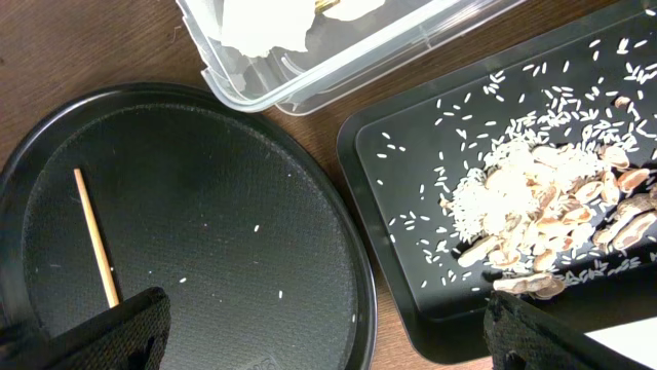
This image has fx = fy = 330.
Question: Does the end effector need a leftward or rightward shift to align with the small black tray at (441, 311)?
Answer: right

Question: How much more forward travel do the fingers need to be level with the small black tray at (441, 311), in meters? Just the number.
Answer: 0.127

